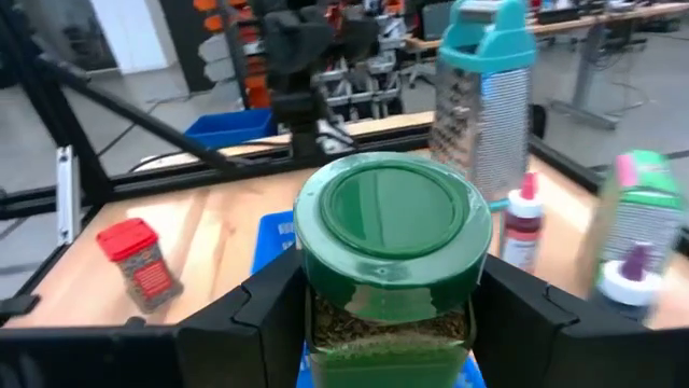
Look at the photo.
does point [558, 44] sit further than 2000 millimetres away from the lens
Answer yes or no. Yes.
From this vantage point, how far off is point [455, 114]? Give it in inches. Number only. 17.2
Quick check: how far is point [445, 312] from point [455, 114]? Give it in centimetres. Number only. 40.3
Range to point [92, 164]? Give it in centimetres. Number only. 56.2
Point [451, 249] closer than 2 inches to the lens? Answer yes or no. No.
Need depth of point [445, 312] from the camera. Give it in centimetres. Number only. 7.4
